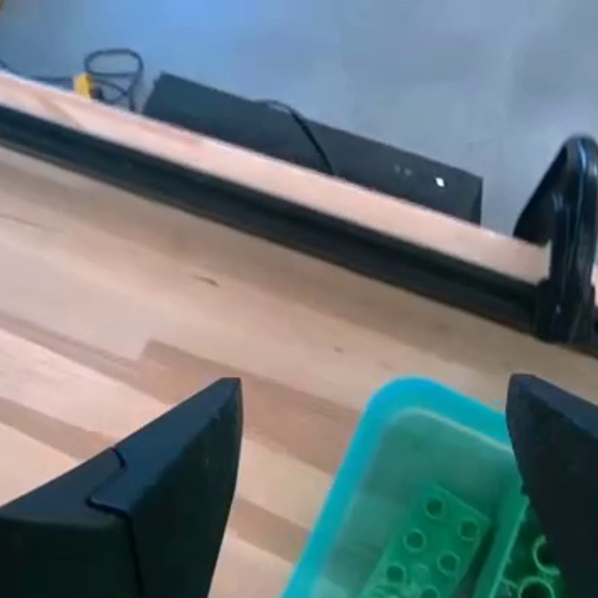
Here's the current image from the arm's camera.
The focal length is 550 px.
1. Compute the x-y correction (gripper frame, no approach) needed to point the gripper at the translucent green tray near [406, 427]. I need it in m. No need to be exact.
The sideways and vertical offset from the gripper's axis to the translucent green tray near [406, 427] is 0.03 metres to the right and 0.09 metres down.
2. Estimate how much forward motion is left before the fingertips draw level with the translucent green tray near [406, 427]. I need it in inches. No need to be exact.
The translucent green tray near [406, 427] is 5 inches ahead.
